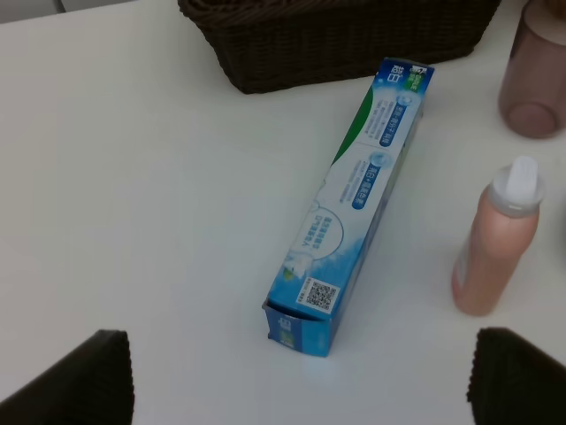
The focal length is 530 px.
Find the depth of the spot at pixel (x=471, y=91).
0.487 metres, roughly.
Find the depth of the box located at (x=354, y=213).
0.347 metres, roughly.
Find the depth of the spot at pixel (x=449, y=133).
0.460 metres, roughly.
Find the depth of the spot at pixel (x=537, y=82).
0.409 metres, roughly.
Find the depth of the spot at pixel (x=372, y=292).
0.377 metres, roughly.
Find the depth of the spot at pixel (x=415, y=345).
0.354 metres, roughly.
